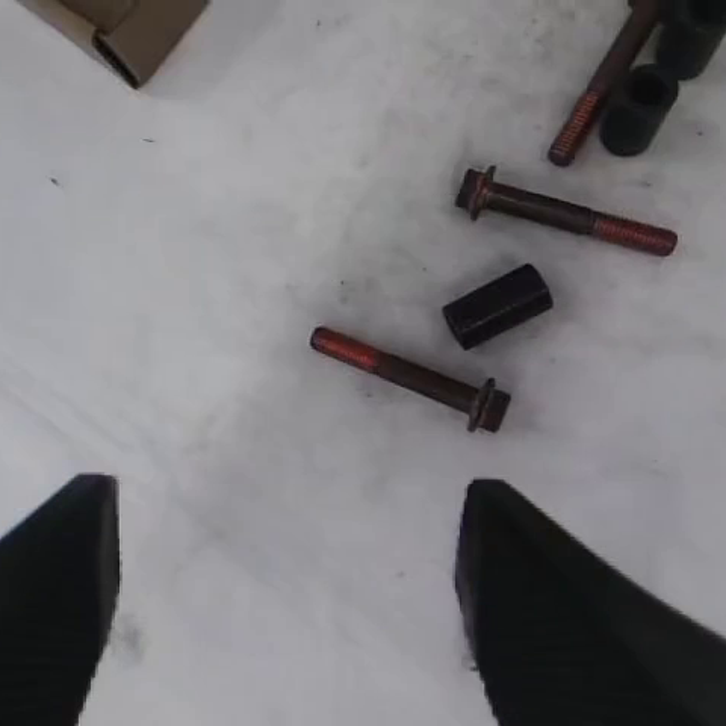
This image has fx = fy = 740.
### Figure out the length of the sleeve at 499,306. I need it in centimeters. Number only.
3.5

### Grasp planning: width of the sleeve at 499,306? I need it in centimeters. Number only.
1.7

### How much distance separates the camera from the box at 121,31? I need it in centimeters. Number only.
28.4

